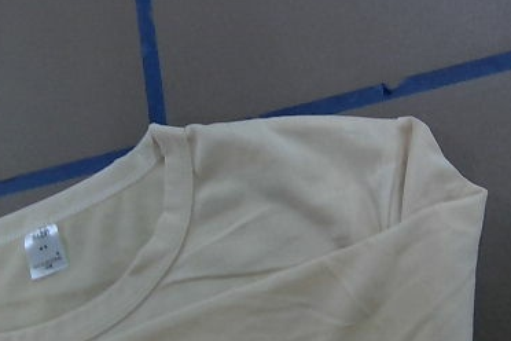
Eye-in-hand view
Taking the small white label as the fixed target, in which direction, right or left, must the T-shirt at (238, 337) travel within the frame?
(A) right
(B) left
B
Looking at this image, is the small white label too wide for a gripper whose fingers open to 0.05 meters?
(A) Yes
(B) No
B
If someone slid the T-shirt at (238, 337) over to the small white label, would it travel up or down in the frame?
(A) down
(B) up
B
